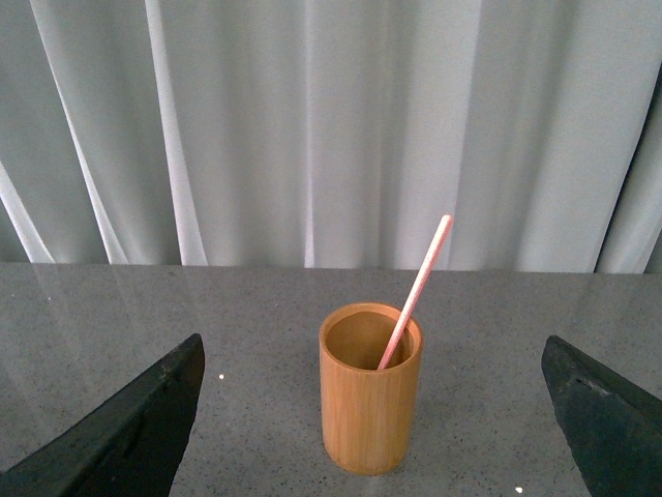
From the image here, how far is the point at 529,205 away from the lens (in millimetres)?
609

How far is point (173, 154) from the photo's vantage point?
55.5cm

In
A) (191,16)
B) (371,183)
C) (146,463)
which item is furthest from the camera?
(371,183)

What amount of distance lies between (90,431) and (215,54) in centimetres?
53.0

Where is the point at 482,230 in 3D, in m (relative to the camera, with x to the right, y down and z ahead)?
(0.228, -0.035, 0.619)

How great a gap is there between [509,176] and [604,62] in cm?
17.1

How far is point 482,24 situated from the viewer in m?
0.462

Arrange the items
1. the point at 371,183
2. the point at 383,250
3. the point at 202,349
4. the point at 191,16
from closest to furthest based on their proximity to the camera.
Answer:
1. the point at 202,349
2. the point at 191,16
3. the point at 371,183
4. the point at 383,250

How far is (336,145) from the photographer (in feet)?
1.816

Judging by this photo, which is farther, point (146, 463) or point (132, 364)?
point (132, 364)

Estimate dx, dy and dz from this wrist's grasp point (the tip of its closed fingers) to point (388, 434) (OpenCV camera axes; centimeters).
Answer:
(3.9, 12.5, 23.4)

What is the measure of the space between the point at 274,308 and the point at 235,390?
0.487 ft

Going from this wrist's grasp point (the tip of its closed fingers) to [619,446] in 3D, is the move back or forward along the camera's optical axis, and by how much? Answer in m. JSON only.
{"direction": "back", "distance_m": 0.024}

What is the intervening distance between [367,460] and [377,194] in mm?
379

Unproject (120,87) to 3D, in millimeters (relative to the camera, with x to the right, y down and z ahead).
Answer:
(-280, -221, 544)

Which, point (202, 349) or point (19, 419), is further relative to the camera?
point (19, 419)

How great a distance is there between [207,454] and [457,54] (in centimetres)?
50.8

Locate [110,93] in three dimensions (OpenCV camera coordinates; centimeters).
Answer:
(-29.2, -21.1, 53.9)

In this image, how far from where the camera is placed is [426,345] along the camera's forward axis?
50.4 centimetres

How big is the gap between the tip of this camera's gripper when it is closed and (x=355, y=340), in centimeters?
27.7

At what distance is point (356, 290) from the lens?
0.607 m

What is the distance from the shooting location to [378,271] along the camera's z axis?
2.125ft

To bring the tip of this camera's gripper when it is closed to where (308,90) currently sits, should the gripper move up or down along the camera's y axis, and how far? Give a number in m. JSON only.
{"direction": "up", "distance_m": 0.226}

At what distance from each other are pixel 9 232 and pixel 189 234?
0.314m

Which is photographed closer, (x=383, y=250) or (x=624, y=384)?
(x=624, y=384)

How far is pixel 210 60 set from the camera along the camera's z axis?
50.8cm

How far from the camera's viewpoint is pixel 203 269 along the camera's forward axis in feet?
2.167
